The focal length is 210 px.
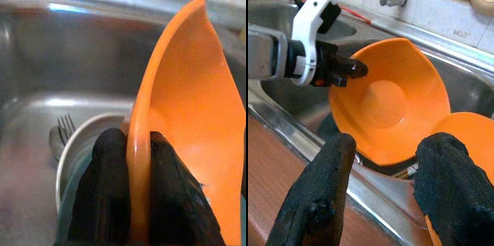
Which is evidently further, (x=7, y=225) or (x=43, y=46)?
(x=43, y=46)

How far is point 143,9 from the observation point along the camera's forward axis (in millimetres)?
317

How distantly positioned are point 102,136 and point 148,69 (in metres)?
0.03

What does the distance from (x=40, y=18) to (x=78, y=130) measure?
14.6cm

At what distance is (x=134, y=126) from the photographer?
0.07m

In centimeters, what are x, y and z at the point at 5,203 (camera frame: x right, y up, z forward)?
(-12.7, -8.6, 21.7)

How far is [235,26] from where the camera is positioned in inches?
14.19

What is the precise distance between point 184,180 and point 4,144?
0.26 m

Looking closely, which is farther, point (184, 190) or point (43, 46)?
point (43, 46)

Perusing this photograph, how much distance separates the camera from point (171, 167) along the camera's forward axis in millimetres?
67

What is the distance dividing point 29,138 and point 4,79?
81mm

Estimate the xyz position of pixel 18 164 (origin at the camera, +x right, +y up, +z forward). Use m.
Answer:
(-0.128, -0.051, 0.247)

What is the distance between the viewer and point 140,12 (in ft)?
1.01

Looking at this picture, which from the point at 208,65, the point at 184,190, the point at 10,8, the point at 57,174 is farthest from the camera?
the point at 10,8

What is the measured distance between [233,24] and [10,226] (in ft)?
1.44

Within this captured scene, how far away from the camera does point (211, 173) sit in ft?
0.62

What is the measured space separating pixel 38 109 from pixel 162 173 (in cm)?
26.8

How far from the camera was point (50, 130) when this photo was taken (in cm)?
28.7

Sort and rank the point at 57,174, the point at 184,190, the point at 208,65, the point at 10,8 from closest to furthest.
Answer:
the point at 184,190, the point at 208,65, the point at 57,174, the point at 10,8

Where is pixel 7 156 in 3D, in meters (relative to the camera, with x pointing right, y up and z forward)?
(-0.143, -0.041, 0.248)

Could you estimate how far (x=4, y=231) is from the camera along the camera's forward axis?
7.83 inches

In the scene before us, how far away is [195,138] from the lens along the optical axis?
18.4cm
